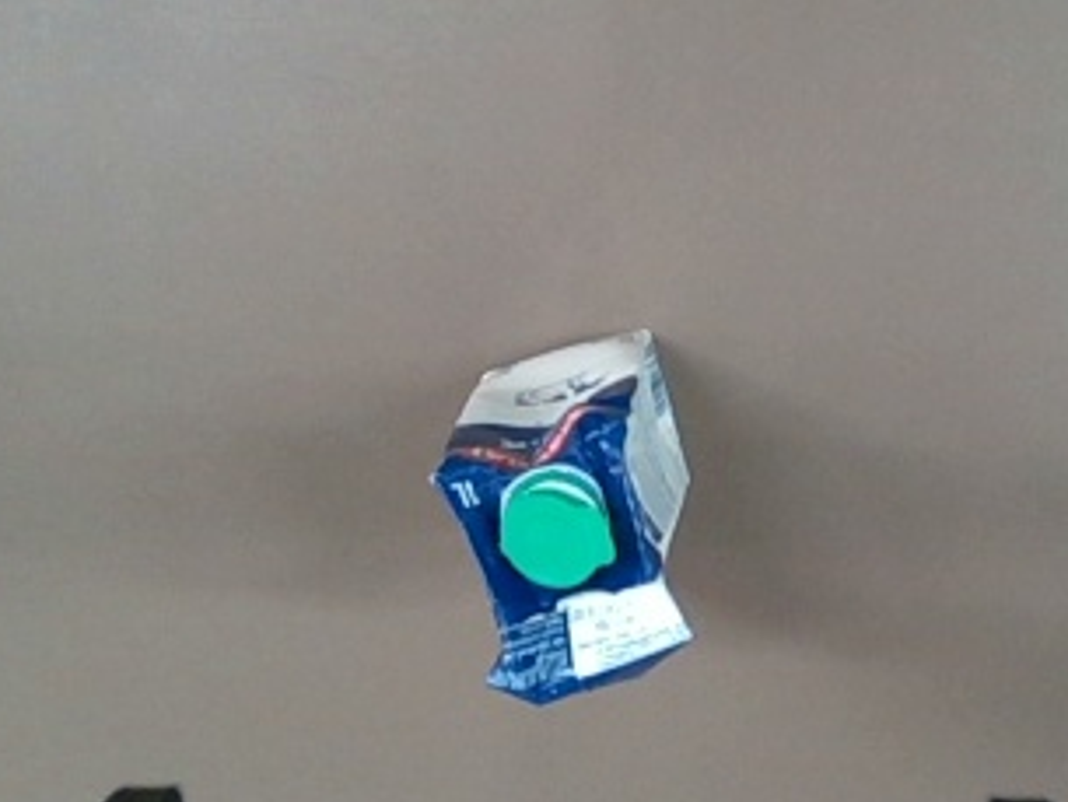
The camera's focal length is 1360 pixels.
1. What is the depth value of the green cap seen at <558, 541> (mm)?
about 388 millimetres
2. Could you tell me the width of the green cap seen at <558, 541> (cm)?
about 3.1 centimetres
